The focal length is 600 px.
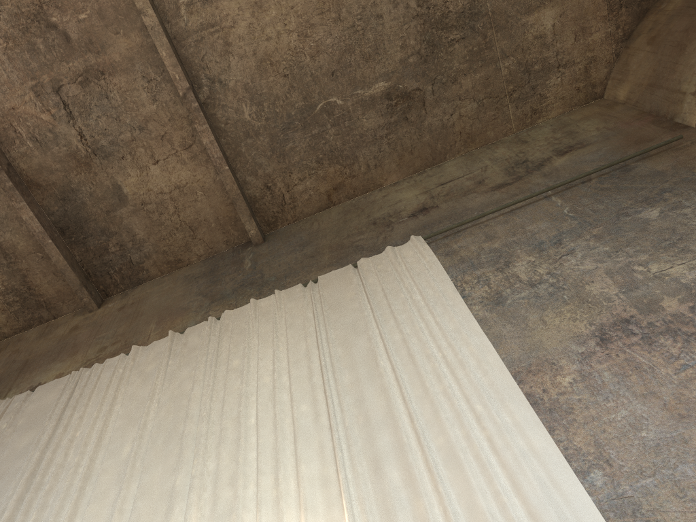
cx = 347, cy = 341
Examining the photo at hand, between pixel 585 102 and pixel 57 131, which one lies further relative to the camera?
pixel 585 102

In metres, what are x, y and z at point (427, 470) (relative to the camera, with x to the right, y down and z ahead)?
(0.61, 0.98, 4.58)

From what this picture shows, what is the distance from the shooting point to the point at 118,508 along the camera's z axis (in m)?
5.47

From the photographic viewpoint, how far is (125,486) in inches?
225

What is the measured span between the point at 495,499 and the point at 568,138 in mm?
7073

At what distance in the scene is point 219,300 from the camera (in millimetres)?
9029

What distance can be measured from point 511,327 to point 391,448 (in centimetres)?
189

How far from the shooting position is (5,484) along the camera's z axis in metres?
6.57

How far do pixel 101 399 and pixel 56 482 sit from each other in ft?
4.29

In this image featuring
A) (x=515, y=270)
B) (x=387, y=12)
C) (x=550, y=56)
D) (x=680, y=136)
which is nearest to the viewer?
(x=515, y=270)

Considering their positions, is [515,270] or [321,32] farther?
[321,32]

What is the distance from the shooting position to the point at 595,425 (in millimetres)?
4541

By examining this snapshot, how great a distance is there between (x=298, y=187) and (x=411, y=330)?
5.10 meters

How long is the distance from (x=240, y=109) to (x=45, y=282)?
4649 mm

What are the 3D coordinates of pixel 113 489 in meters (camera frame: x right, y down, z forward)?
(-2.28, 1.43, 5.82)

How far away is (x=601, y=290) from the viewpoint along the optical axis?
587 cm

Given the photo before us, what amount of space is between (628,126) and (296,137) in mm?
5129

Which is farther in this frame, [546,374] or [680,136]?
[680,136]

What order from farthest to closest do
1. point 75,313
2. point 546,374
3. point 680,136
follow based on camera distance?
1. point 75,313
2. point 680,136
3. point 546,374

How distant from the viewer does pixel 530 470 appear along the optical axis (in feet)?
13.8

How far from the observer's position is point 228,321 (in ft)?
25.9

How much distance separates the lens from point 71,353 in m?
9.41

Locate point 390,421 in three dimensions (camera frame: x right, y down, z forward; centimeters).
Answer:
(37, 69, 516)
